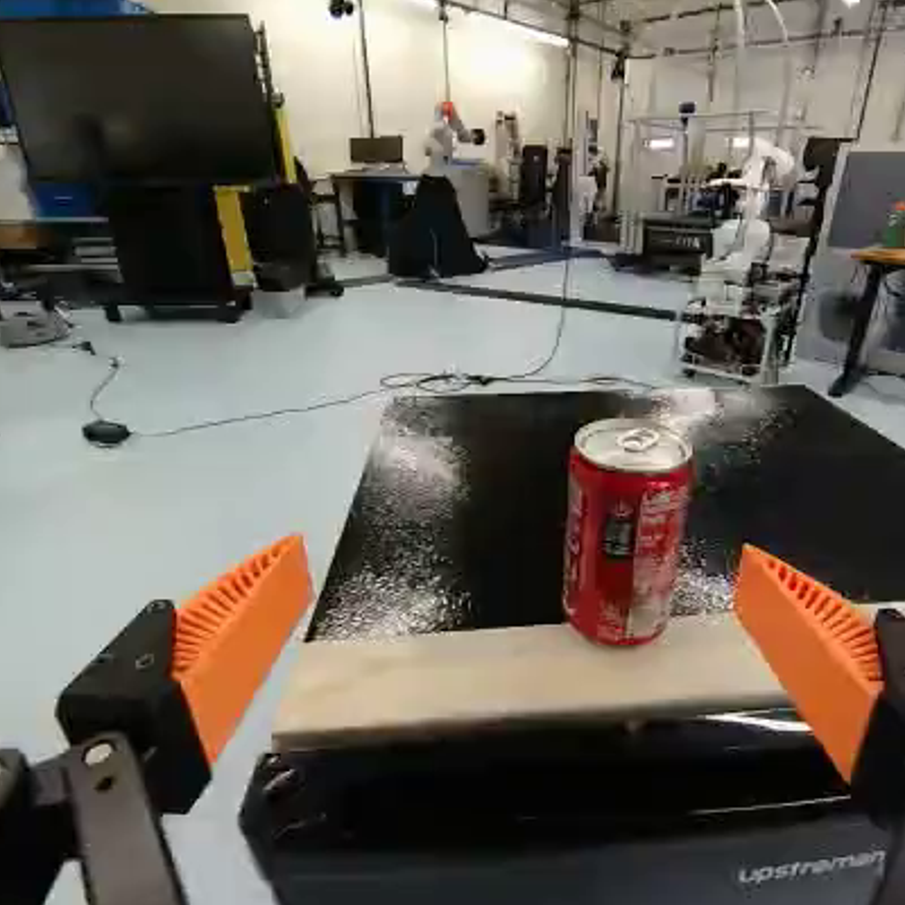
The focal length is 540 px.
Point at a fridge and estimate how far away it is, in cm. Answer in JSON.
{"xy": [564, 851], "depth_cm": 21.7}
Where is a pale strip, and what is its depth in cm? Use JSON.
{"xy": [442, 688], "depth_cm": 25.0}
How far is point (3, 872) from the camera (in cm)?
9.0
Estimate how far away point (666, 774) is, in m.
0.24
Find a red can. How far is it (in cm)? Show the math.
Pixel: (632, 544)
Edge pixels: (621, 646), (633, 420)
Span in the image = sqrt((633 - 621)^2 + (646 - 420)^2) = 226 px
Physical span ≈ 11.0 cm
Depth = focal length * physical span / span in the image = 540 * 11.0 / 226 = 26.3 cm
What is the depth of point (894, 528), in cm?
37.0
